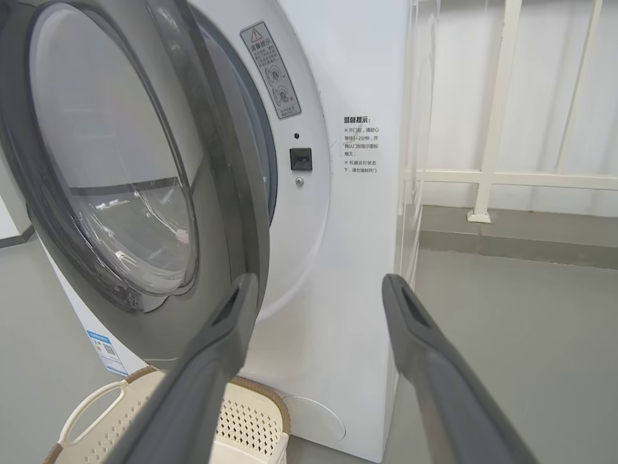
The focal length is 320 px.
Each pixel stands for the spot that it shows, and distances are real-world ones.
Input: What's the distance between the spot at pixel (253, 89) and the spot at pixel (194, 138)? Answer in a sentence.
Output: My estimate is 0.162 m.
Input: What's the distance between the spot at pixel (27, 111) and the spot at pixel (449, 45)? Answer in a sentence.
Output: My estimate is 1.212 m.
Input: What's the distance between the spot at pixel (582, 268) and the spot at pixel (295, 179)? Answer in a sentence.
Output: My estimate is 1.088 m.
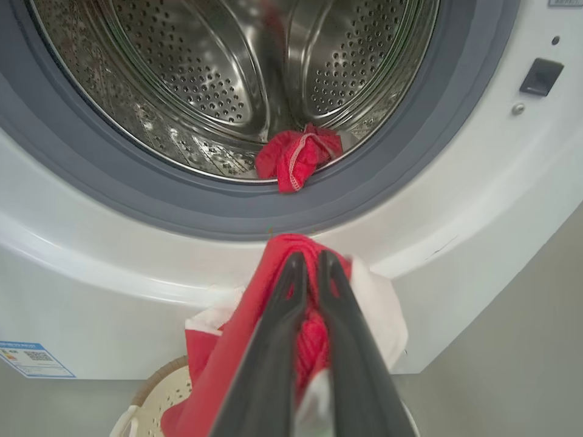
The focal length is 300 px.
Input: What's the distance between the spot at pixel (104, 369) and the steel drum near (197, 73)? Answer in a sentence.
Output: My estimate is 0.483 m.
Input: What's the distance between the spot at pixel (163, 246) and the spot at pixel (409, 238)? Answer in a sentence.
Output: My estimate is 0.233 m.
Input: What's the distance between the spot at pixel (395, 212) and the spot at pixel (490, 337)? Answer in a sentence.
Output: My estimate is 0.507 m.
